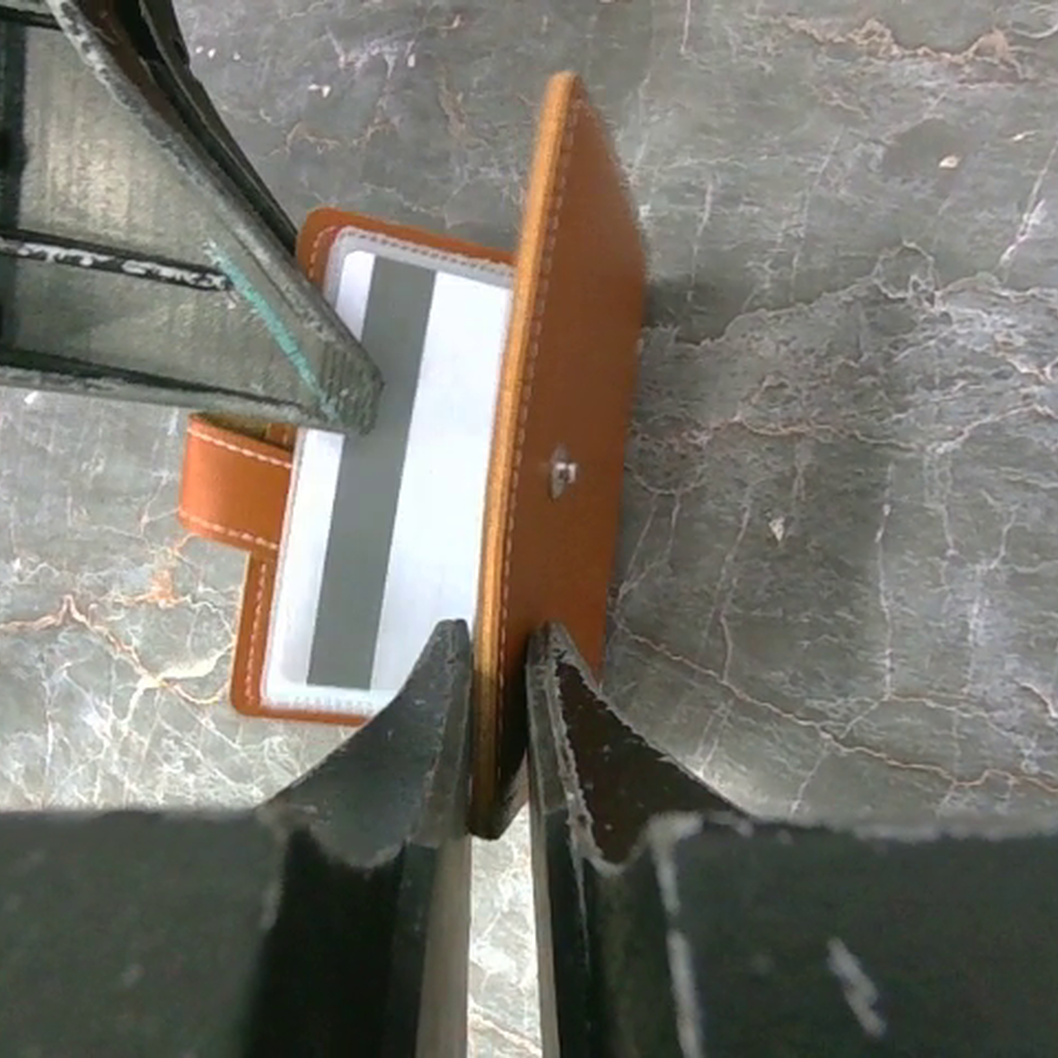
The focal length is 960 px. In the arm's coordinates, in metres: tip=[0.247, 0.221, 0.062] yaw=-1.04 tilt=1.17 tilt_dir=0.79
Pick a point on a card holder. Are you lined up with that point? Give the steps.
Card holder: at (578, 265)
Going straight down, the gripper lands at: (644, 660)
Offset right in the picture ≈ 0.018 m, after correcting for the viewing angle (in raw pixels, the point is left of the landing spot)
Offset up in the picture ≈ 0.056 m
Picture right, in the arm's axes = (cos(yaw), sin(yaw)) = (cos(-1.04), sin(-1.04)) = (0.506, -0.862)
Picture up, in the arm's axes = (-sin(yaw), cos(yaw)) = (0.862, 0.506)
Move = offset right * picture right + offset up * picture up = 0.018 * (0.506, -0.862) + 0.056 * (0.862, 0.506) = (0.057, 0.013) m
New position = tip + move = (0.247, 0.221) + (0.057, 0.013) = (0.304, 0.234) m
Distance to move = sqrt(0.057^2 + 0.013^2) = 0.058 m
Lined up (within 0.02 m)? 0.058 >= 0.02, so no
